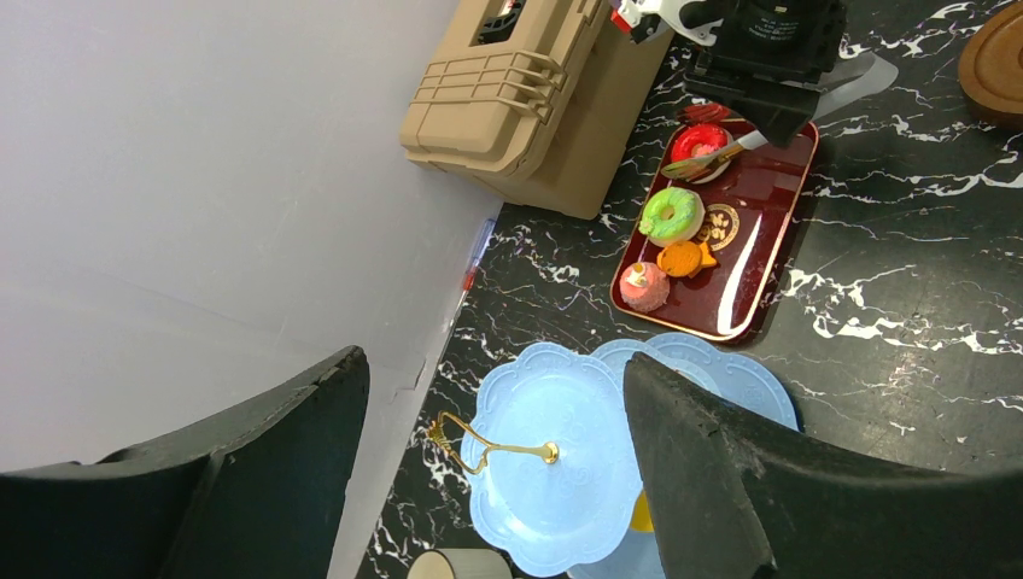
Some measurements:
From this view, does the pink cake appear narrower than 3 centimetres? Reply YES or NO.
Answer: NO.
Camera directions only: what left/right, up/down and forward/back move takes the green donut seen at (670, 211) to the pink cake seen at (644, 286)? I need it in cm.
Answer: 3.4 centimetres left / 8.5 centimetres down / 2.1 centimetres back.
